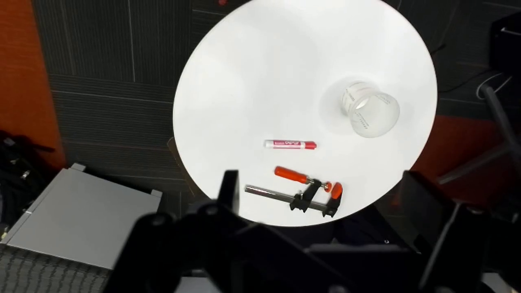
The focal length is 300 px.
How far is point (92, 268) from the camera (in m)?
1.09
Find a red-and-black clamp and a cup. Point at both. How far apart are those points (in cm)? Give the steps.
Red-and-black clamp: pixel (301, 202), depth ≈ 78.3 cm
Cup: pixel (368, 110), depth ≈ 60.2 cm
Difference across the image ≈ 24.6 cm
Depth difference = 78.3 - 60.2 = 18.1 cm
Total distance = sqrt(difference across the image^2 + depth difference^2) = sqrt(24.6^2 + 18.1^2) = 30.5 cm
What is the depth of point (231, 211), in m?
0.12
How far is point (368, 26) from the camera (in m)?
0.59
